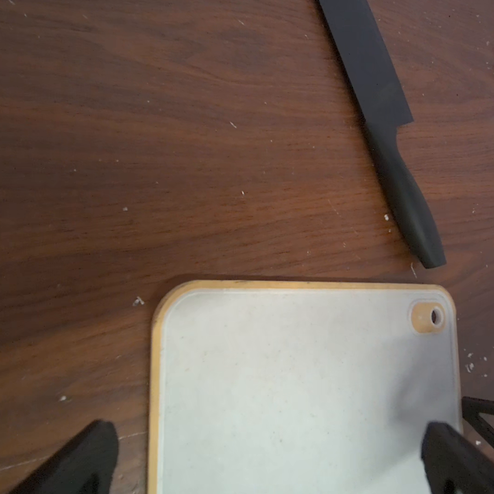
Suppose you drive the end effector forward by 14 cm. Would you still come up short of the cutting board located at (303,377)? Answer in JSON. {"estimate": false}
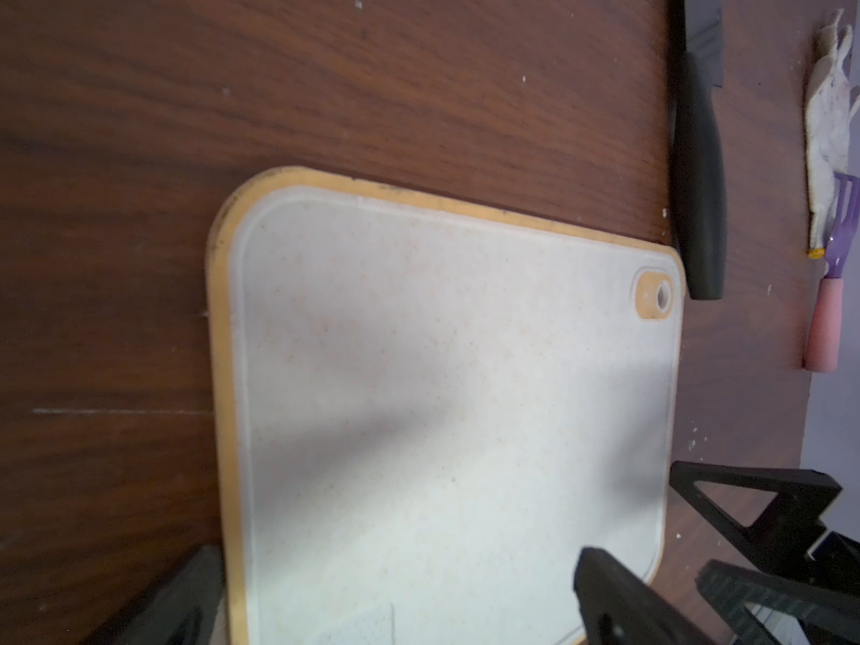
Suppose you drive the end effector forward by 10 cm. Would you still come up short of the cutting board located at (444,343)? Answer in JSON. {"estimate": false}
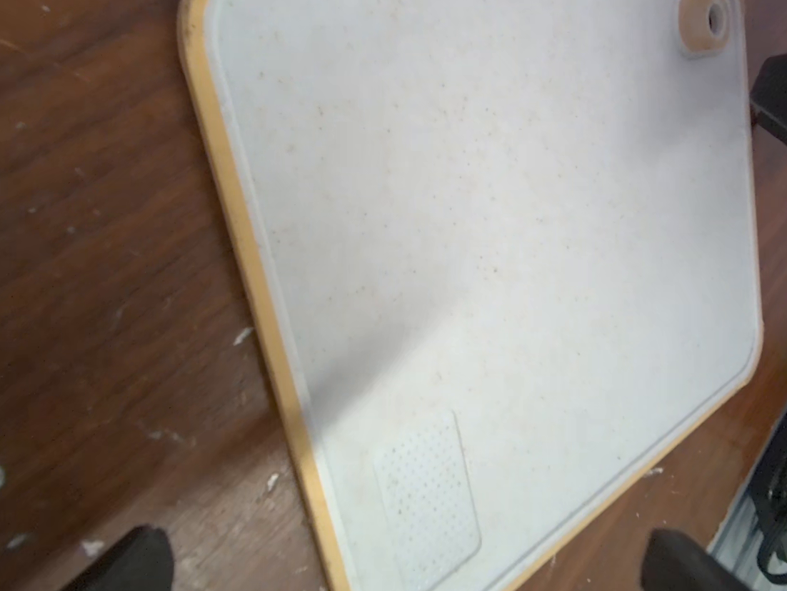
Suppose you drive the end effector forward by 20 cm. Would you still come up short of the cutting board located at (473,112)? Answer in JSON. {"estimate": false}
